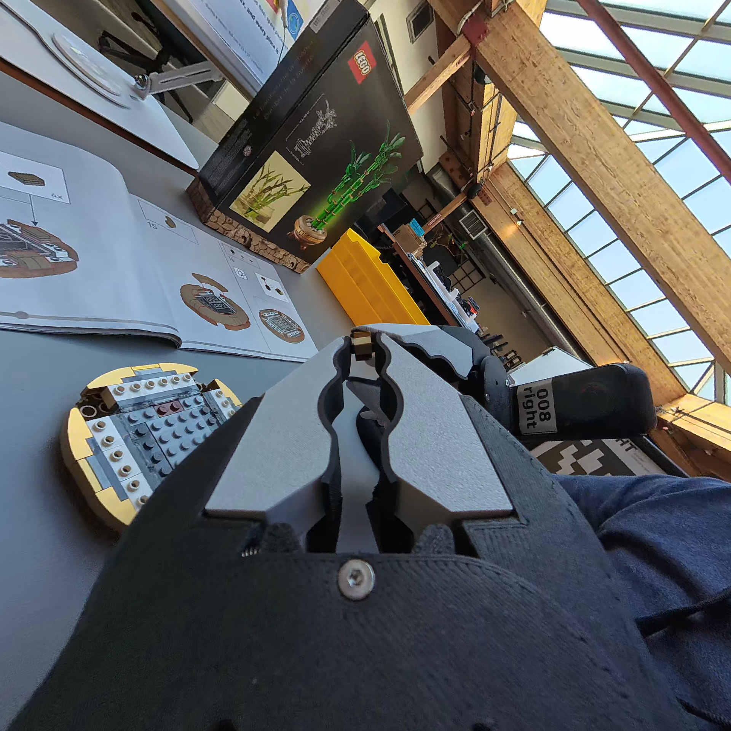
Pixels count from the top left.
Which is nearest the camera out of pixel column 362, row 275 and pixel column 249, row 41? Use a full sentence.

For pixel column 362, row 275 versus pixel column 249, row 41, closer to the camera is pixel column 249, row 41.

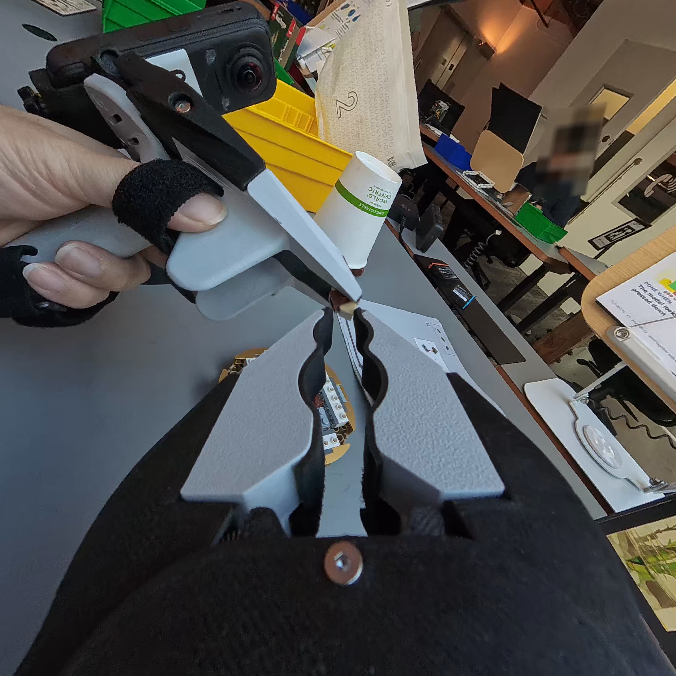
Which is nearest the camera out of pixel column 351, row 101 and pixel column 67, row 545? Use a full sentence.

For pixel column 351, row 101 versus pixel column 67, row 545, closer to the camera is pixel column 67, row 545.

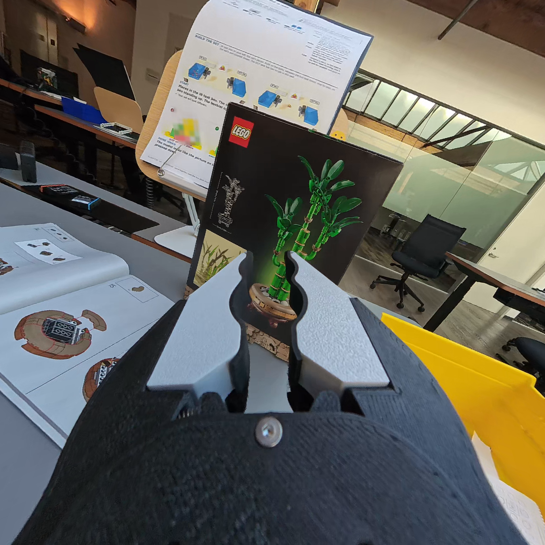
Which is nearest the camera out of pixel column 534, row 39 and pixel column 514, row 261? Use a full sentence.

For pixel column 534, row 39 versus pixel column 514, row 261, closer to the camera is pixel column 534, row 39.

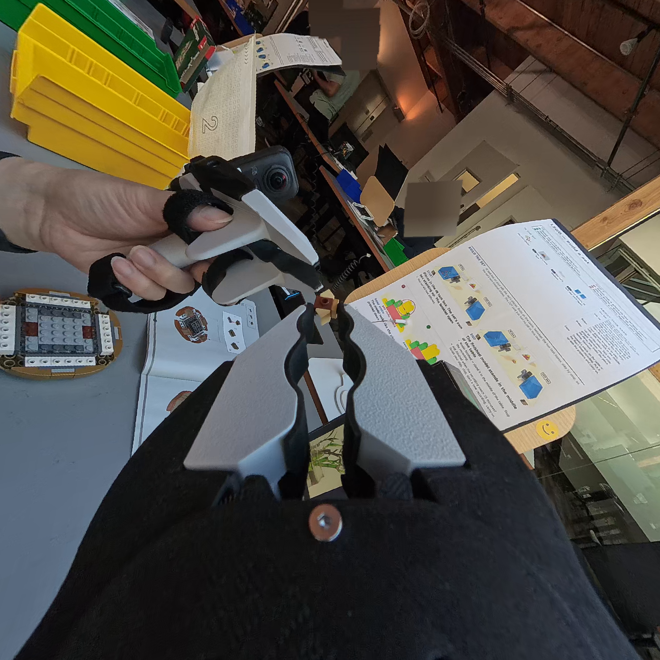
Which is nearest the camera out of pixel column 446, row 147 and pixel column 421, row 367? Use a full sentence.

For pixel column 446, row 147 versus pixel column 421, row 367, closer to the camera is pixel column 421, row 367.

